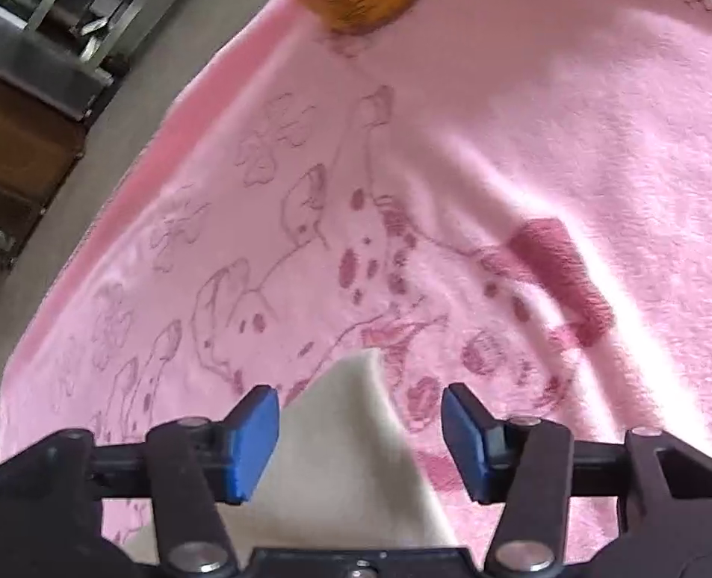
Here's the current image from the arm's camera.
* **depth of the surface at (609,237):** 16 cm.
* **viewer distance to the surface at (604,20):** 18 cm.
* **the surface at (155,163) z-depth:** 40 cm.
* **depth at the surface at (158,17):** 198 cm.
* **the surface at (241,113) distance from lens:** 35 cm.
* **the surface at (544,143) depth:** 19 cm.
